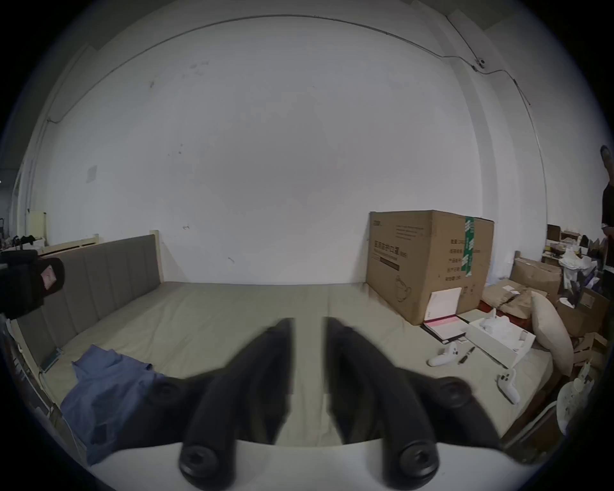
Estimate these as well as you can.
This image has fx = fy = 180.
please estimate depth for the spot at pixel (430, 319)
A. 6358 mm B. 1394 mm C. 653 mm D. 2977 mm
C
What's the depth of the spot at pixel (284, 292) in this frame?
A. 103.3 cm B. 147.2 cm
A
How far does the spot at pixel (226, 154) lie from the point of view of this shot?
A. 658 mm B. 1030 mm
B
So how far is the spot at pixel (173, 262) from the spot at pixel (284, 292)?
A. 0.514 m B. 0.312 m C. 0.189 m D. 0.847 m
D
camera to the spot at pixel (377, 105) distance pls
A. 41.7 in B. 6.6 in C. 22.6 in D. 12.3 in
A
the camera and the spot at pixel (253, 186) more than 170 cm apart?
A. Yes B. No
B
